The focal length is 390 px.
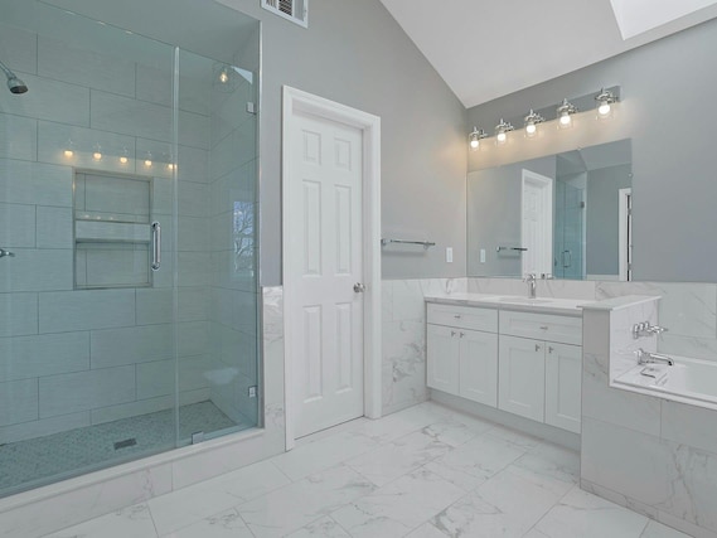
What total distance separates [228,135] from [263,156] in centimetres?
41

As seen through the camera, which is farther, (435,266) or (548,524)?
(435,266)

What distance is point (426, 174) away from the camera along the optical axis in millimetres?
3159

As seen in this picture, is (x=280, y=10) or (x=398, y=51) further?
(x=398, y=51)

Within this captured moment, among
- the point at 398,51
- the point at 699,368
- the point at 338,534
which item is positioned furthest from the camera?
the point at 398,51

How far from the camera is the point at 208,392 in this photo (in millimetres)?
2459

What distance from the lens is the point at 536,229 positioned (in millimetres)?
3086

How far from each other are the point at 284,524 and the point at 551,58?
3.34 metres

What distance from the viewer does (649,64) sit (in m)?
2.45

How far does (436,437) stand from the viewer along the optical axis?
2498 mm

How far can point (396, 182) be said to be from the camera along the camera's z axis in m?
2.95

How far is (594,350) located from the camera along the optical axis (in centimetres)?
187

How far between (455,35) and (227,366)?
2.89 m

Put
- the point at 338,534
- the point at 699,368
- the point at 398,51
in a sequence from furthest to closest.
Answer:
1. the point at 398,51
2. the point at 699,368
3. the point at 338,534

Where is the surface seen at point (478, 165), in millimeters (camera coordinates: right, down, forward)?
(1072, -923, 3444)

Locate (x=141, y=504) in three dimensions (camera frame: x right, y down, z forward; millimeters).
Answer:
(-1017, 1107, 1833)

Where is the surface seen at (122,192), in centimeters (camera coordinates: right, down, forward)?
(-147, -48, 243)

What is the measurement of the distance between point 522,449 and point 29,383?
2973 mm

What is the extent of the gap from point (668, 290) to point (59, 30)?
12.8 feet

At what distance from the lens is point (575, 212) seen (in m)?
2.87

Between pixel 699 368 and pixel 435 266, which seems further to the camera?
pixel 435 266

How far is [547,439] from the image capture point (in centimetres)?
244

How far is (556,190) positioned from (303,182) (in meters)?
1.94
